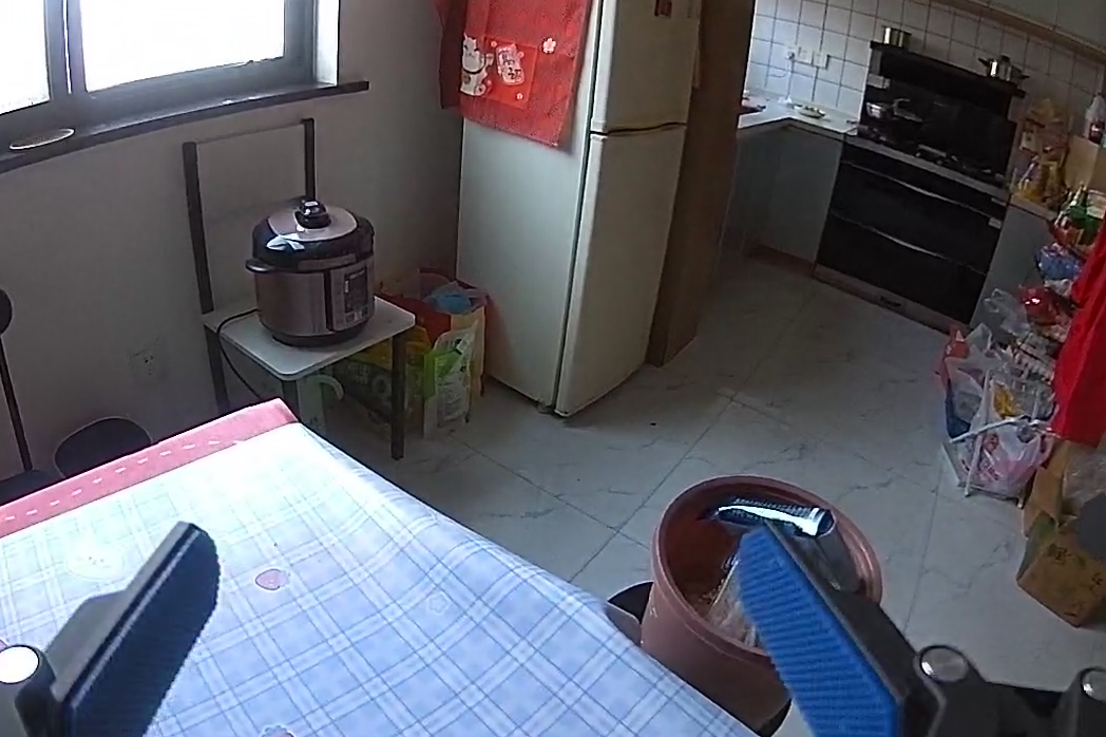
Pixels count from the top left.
Give the pixel coordinates of a cream fridge.
Answer: 587,169
Where in the image do you see the blue checked tablecloth, and how far from the camera (in inches)?
Answer: 323,686, 17.2in
Find any bin and give the pixel.
Answer: 703,644
Quick check: width of the pressure cooker? Tell me briefly.
Answer: Around 10.7in across.
